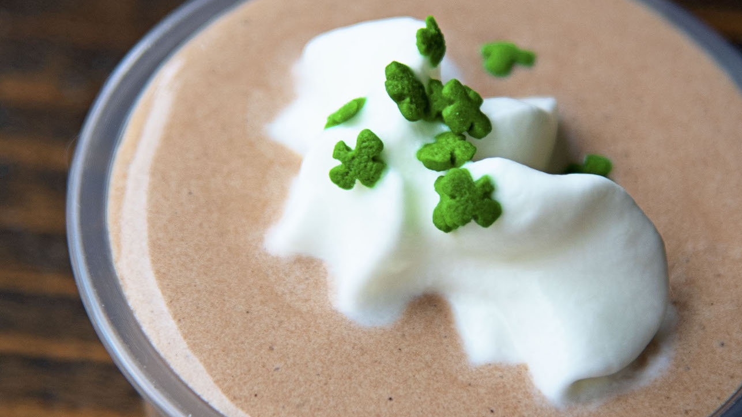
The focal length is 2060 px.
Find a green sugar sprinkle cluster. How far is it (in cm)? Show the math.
Pixel: (447, 143)
Edges: (325, 124), (609, 159)
Apparent size = √((609 − 325)² + (159 − 124)²) = 286 px
Physical size ≈ 2.7 cm
Depth = focal length × physical size ÷ apparent size = 2060 × 2.7 ÷ 286 = 19.4 cm
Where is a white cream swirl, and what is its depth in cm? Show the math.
Pixel: (493, 274)
Edges: (290, 103), (647, 344)
Apparent size = √((647 − 290)² + (344 − 103)²) = 431 px
Physical size ≈ 4.1 cm
Depth = focal length × physical size ÷ apparent size = 2060 × 4.1 ÷ 431 = 19.6 cm
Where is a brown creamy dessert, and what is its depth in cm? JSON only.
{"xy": [422, 355], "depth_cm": 19.7}
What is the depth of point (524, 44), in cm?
22.6
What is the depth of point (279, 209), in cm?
20.7
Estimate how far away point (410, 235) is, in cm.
19.8
